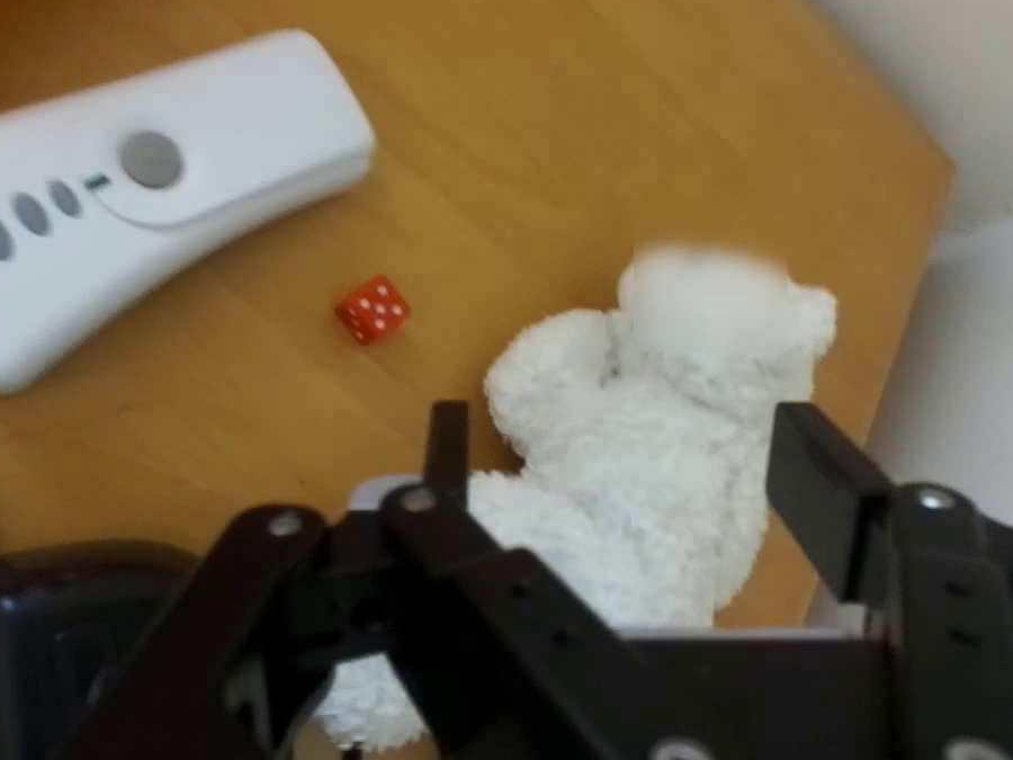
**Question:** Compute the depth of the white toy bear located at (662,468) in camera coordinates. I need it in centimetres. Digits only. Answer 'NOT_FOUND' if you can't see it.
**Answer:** 24

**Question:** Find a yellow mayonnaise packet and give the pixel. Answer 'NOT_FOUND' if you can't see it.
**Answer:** NOT_FOUND

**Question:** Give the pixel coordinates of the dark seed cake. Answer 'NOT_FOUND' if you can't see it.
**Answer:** NOT_FOUND

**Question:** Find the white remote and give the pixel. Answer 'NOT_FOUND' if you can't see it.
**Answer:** (110,197)

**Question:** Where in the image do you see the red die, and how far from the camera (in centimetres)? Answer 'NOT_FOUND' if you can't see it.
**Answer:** (371,310), 25 cm

